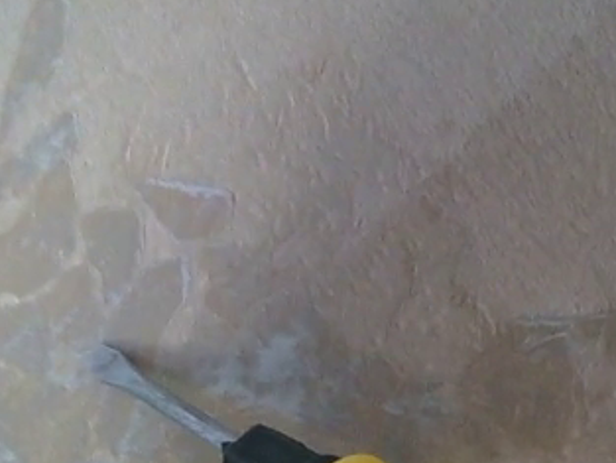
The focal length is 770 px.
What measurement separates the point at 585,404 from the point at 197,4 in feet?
0.329

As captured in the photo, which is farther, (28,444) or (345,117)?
(28,444)

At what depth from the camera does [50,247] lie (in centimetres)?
16.3

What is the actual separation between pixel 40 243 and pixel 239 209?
5.0 centimetres

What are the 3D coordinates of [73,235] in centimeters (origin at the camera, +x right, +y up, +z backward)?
(-4.6, -0.1, -16.0)

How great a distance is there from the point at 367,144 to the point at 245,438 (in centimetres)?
5.1

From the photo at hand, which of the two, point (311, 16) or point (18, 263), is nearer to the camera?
point (311, 16)

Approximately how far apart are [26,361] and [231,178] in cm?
6.0

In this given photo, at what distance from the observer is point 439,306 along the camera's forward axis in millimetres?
116

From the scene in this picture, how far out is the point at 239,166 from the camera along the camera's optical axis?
5.53 inches

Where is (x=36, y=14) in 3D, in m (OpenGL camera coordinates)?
(-0.056, 0.045, -0.175)

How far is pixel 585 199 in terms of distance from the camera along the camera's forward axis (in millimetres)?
107

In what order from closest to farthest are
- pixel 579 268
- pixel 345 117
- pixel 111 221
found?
1. pixel 579 268
2. pixel 345 117
3. pixel 111 221

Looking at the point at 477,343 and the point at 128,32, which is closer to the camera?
the point at 477,343

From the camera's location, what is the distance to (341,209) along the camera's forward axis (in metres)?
0.128

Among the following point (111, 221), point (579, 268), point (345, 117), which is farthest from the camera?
point (111, 221)

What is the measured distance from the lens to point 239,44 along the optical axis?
0.474 feet

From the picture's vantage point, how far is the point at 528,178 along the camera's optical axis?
0.112m

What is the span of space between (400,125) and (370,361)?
0.038m

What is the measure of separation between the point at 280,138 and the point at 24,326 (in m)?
0.069

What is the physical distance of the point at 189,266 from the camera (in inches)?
5.64

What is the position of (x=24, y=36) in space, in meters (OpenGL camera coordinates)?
(-0.059, 0.041, -0.176)

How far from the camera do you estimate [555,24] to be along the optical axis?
0.372 feet
